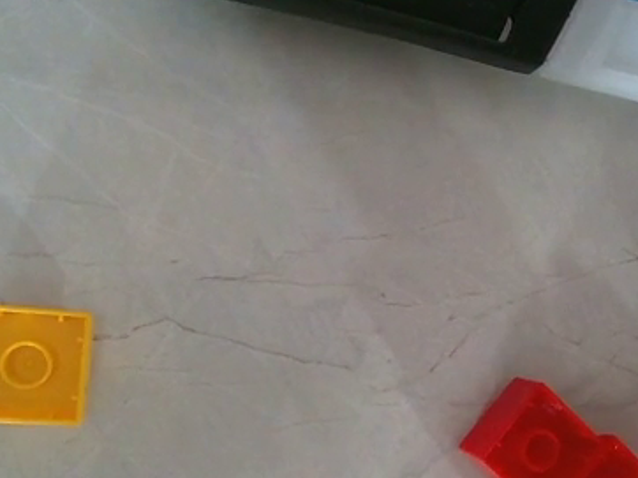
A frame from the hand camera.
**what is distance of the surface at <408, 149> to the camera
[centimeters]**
About 23.2 centimeters.

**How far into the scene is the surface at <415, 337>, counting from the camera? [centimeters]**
About 22.7 centimeters.

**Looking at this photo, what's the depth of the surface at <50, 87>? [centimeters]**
About 21.5 centimeters.

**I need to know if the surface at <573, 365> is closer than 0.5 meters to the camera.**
Yes.

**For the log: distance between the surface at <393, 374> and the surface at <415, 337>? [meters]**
About 0.014 meters.

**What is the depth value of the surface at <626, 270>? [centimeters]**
About 24.2 centimeters.

